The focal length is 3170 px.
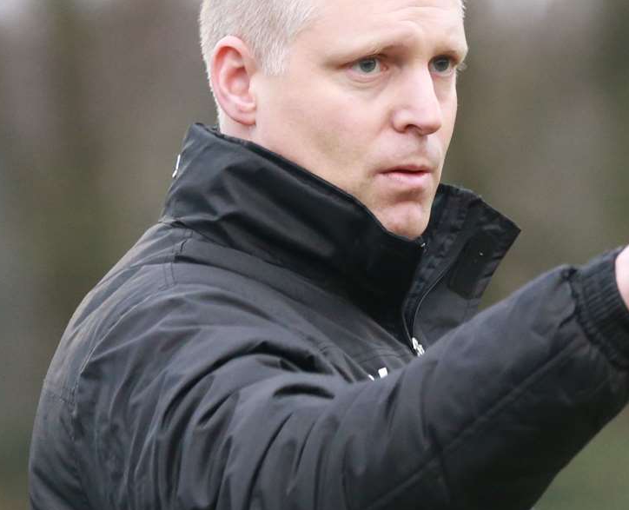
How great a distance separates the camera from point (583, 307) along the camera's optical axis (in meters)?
2.84

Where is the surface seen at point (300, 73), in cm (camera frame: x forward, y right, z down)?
(399, -2, -23)

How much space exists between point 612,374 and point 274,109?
1296 mm

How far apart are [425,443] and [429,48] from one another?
126cm

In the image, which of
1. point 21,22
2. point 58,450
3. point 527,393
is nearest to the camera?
point 527,393

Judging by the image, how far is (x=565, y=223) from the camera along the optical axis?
27.2 meters

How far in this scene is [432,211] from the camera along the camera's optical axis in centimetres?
428

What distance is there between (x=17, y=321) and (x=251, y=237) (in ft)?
81.2

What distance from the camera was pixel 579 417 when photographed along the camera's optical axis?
2816 millimetres

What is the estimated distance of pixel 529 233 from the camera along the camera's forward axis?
2686 cm

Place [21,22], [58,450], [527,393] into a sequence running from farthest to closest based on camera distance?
[21,22] → [58,450] → [527,393]

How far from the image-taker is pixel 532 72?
2742 centimetres

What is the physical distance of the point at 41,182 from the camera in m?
26.9

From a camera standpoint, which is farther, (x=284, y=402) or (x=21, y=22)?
(x=21, y=22)

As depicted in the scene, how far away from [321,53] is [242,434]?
1.11 metres

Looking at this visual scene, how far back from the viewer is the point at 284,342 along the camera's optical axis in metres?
3.24

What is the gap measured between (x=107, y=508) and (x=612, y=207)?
2438cm

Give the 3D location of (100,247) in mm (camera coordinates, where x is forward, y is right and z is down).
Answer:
(26301, -1771, -64)

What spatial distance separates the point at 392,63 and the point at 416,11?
7 cm

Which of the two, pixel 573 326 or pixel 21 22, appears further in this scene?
pixel 21 22

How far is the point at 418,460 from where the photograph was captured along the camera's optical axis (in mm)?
2809

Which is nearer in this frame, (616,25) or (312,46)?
(312,46)

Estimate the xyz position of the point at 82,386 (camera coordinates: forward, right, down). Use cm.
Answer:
(340, -25, 14)
